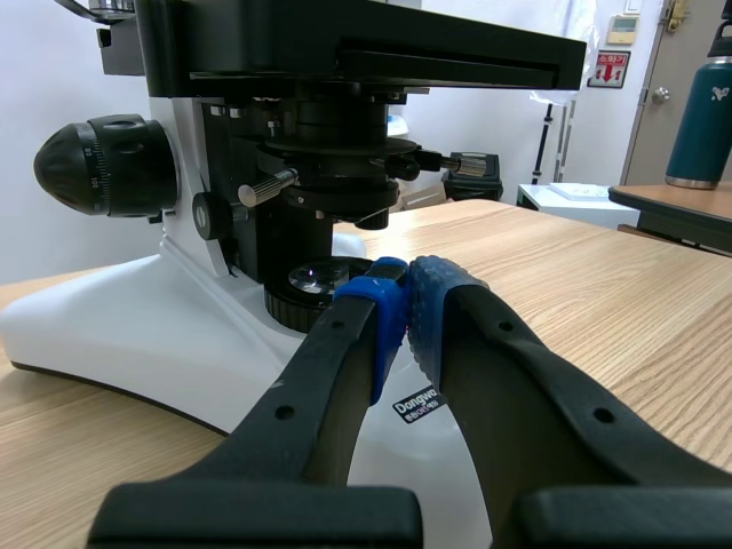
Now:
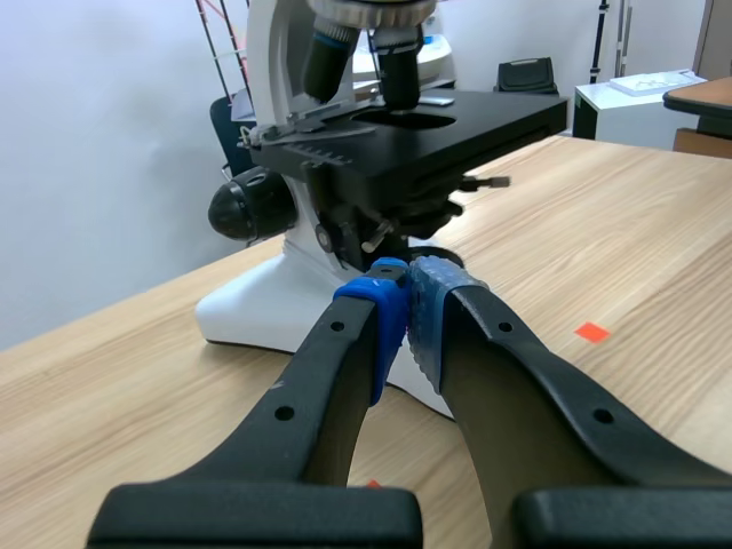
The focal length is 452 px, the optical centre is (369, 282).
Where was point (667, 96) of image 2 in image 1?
[612, 190]
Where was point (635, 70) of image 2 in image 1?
[571, 179]
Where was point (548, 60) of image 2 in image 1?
[496, 156]
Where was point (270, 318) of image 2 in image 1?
[107, 336]
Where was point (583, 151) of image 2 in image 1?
[536, 221]
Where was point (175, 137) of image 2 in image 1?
hidden
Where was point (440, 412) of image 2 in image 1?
hidden
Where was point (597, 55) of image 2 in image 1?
[539, 161]
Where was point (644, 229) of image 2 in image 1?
[611, 299]
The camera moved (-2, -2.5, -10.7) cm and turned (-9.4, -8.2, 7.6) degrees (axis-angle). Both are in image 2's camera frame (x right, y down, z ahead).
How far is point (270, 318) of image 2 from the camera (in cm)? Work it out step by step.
Match in image 1: (107, 336)
Lens distortion: small
Without the rotation = (107, 336) rotated by (9.4, 8.2, -7.6) degrees = (193, 288)
Shift in x = 193 − 270 = -77 px
Pixels from centre = 193 − 369 = -176 px
Depth = (focal length × move right − pixels from centre × move ahead) ÷ shift = (452 × (-2) − (-176) × (-10.7)) ÷ (-77) = (-904 − 1883.2) ÷ (-77) = -2787.2 ÷ (-77) = 36.2 cm
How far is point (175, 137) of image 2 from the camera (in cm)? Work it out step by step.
Match in image 1: hidden, so can't triangulate
Depth by eye ≈ 128.5 cm
